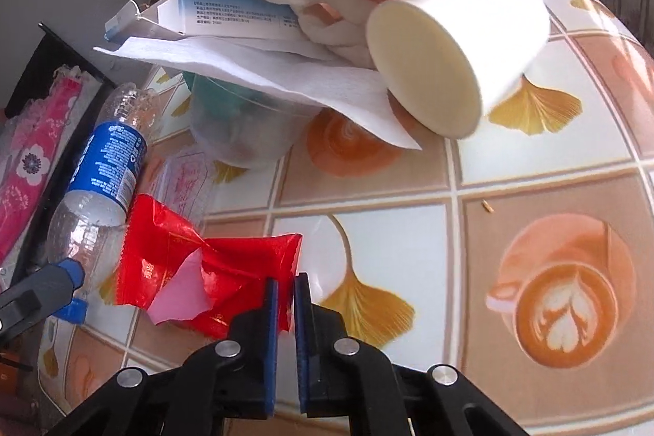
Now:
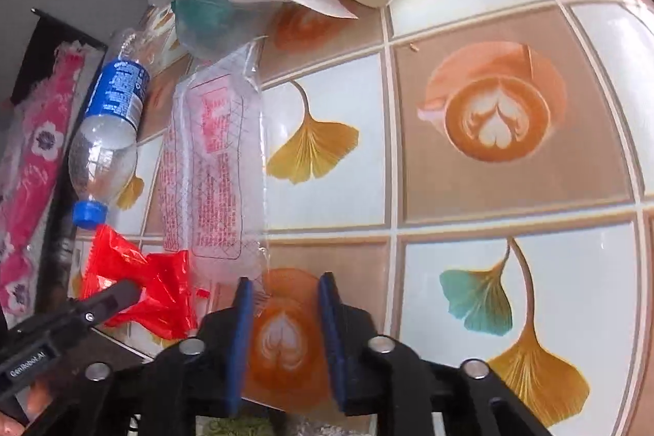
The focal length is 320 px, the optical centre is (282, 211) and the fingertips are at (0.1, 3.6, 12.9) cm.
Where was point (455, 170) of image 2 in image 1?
[517, 373]
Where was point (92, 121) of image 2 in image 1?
[79, 194]
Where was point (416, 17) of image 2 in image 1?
[490, 160]
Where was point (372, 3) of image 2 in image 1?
[442, 131]
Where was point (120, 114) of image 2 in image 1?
[109, 193]
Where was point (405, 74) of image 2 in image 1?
[475, 242]
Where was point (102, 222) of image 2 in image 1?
[82, 319]
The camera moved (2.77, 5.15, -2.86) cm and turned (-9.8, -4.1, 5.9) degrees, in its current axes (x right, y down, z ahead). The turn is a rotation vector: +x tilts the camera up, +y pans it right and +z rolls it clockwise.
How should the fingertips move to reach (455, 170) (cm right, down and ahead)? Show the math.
Match in image 1: (517, 373)
Lens distortion: too large to triangulate
Estimated depth ≈ 11.0 cm
Right of the camera ≈ 6.7 cm
Down from the camera ≈ -1.6 cm
From the fingertips = (right, down, depth) - fingertips = (6.7, -1.6, 11.0) - (0.1, 3.6, 12.9) = (6.6, -5.2, -1.9) cm
Would the fingertips close on that exact spot? no
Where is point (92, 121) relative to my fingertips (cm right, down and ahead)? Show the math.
Match in image 1: (79, 194)
Lens distortion: too large to triangulate
Estimated depth ≈ 25.4 cm
Right of the camera ≈ -17.9 cm
Down from the camera ≈ -8.5 cm
From the fingertips = (right, down, depth) - fingertips = (-17.9, -8.5, 25.4) - (0.1, 3.6, 12.9) = (-18.0, -12.1, 12.5) cm
Would the fingertips close on that exact spot? no
